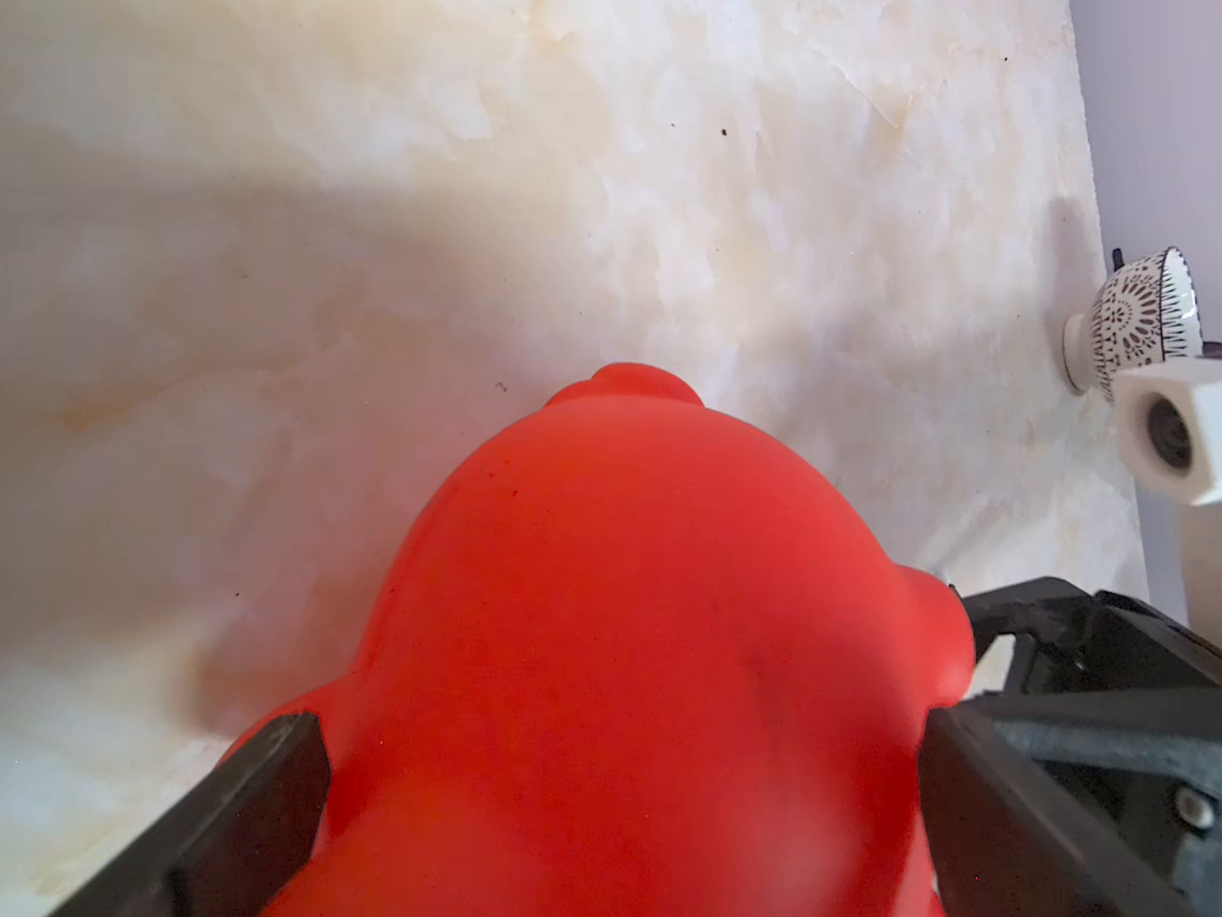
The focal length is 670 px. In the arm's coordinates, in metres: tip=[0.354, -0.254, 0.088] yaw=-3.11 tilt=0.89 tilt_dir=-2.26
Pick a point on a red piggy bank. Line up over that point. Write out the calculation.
Red piggy bank: at (623, 715)
Where the gripper would land: (613, 756)
Gap right in the picture ≈ -0.009 m
Gap up in the picture ≈ 0.009 m
Picture right, in the arm's axes = (cos(yaw), sin(yaw)) = (cos(-3.11), sin(-3.11)) = (-1.000, -0.032)
Picture up, in the arm's axes = (-sin(yaw), cos(yaw)) = (0.032, -1.000)
Move = gap right * picture right + gap up * picture up = -0.009 * (-1.000, -0.032) + 0.009 * (0.032, -1.000) = (0.009, -0.009) m
Target = tip + move = (0.354, -0.254) + (0.009, -0.009) = (0.363, -0.263) m
Distance to move = sqrt(0.009^2 + (-0.009)^2) = 0.013 m
Already lined up (within 0.02 m)? 0.013 < 0.02, so yes
